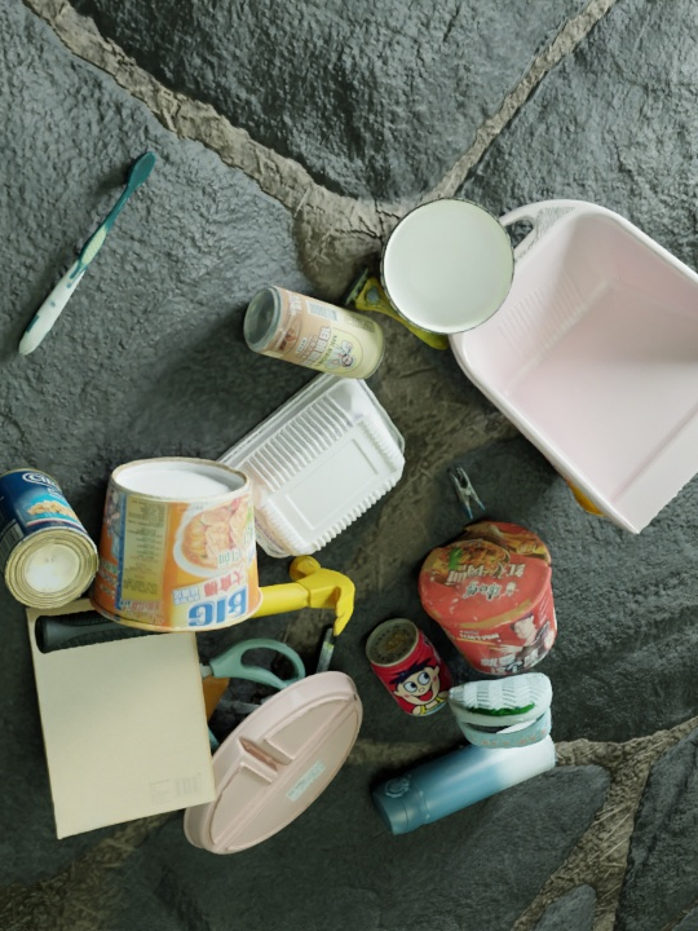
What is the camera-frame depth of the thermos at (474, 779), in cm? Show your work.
Opposite edges: (381, 812), (551, 737)
Actual size parallel to the image plane ~ 21.4 cm
Size in pixels = sqrt((551 - 381)**2 + (812 - 737)**2) = 186 px
Focal length ~ 1190 px
Depth = focal length * actual size / size in pixels = 1190 * 21.4 / 186 = 136.9 cm
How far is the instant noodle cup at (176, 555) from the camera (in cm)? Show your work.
Opposite edges: (176, 457), (176, 632)
Actual size parallel to the image plane ~ 15.0 cm
Size in pixels = 632 - 457 = 175 px
Depth = focal length * actual size / size in pixels = 1190 * 15.0 / 175 = 102.0 cm
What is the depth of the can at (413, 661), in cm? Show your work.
Opposite edges: (379, 624), (440, 709)
Actual size parallel to the image plane ~ 11.1 cm
Size in pixels = sqrt((440 - 379)**2 + (709 - 624)**2) = 105 px
Depth = focal length * actual size / size in pixels = 1190 * 11.1 / 105 = 125.8 cm
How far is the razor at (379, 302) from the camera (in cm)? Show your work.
Opposite edges: (362, 273), (447, 349)
Actual size parallel to the image plane ~ 10.4 cm
Size in pixels = sqrt((447 - 362)**2 + (349 - 273)**2) = 114 px
Depth = focal length * actual size / size in pixels = 1190 * 10.4 / 114 = 108.6 cm
